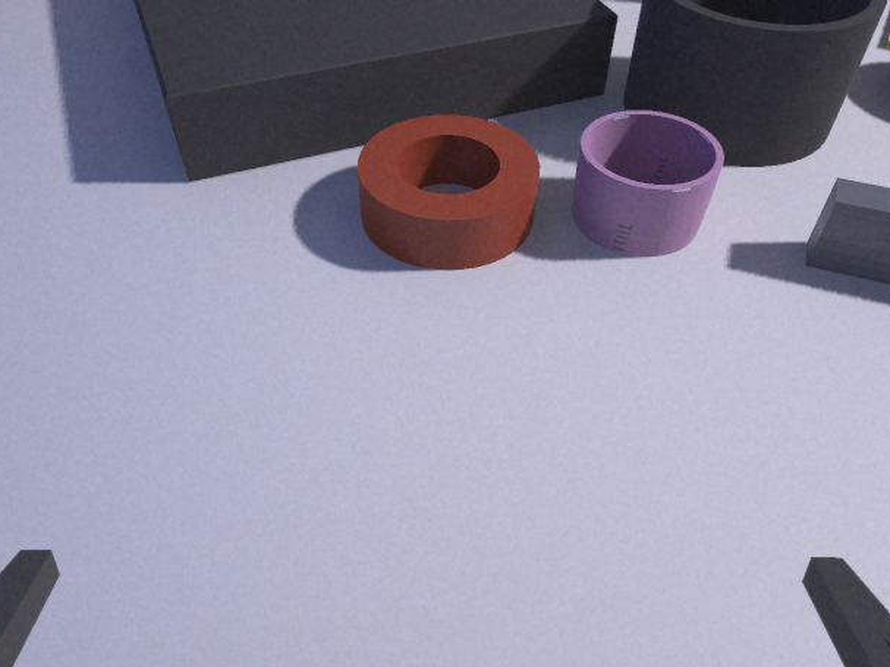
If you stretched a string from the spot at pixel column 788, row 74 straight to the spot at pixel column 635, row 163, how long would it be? Approximately 5.3 centimeters.
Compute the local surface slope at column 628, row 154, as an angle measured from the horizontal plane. Approximately 88°.
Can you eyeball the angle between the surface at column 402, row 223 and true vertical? Approximately 0°.
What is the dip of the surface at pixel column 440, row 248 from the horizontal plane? Approximately 90°.
